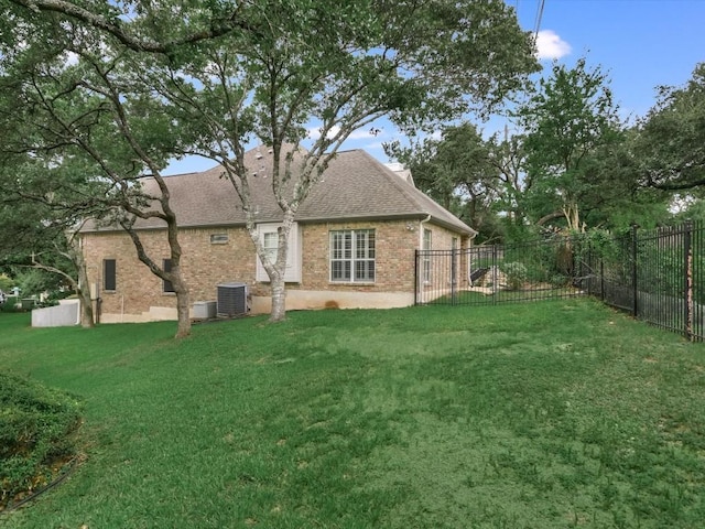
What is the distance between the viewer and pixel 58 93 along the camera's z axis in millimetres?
9867

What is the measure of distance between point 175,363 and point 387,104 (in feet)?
27.7

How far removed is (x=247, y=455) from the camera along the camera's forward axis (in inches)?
151

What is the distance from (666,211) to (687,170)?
3423mm

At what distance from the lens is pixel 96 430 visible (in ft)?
16.6

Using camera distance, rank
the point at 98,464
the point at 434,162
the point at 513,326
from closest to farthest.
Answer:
the point at 98,464
the point at 513,326
the point at 434,162

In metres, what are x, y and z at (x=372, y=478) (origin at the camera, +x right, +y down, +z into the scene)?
(0.16, 1.73, 3.23)

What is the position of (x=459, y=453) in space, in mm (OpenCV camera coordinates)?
(933, 1641, 3480)

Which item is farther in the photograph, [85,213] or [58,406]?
[85,213]

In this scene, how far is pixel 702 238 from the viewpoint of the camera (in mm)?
5844

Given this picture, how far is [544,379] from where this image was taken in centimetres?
488

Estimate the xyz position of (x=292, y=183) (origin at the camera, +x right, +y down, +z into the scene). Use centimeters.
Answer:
(-238, -321, 1590)

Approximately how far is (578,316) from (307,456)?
275 inches

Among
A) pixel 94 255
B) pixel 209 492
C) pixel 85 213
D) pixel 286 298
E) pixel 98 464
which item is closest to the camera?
pixel 209 492

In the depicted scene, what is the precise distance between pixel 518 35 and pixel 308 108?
6.03m

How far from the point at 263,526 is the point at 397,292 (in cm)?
1008

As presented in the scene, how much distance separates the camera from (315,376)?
6.11 m

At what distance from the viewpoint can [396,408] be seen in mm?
4578

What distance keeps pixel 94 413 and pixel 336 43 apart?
6.99 m

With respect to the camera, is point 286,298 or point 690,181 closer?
point 286,298

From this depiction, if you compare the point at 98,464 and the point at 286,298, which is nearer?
the point at 98,464

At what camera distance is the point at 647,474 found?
2.94 meters

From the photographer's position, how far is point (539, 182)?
19578mm
